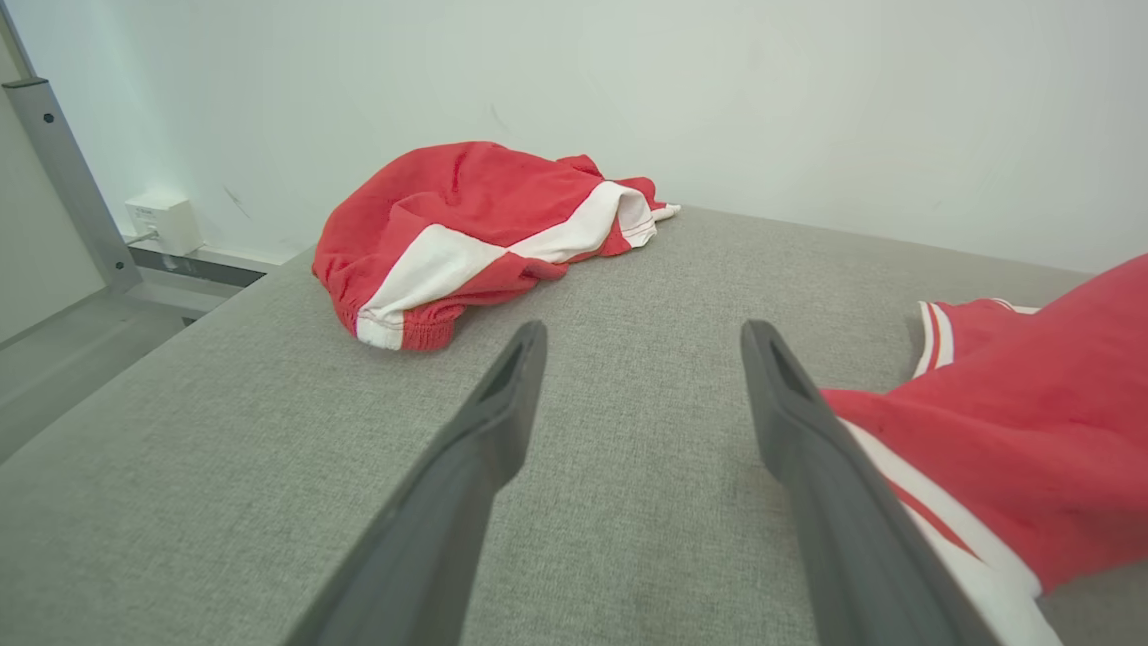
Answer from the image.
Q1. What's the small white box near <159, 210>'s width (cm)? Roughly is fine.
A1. 10 centimetres.

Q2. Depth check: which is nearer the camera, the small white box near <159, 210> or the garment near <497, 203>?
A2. The garment.

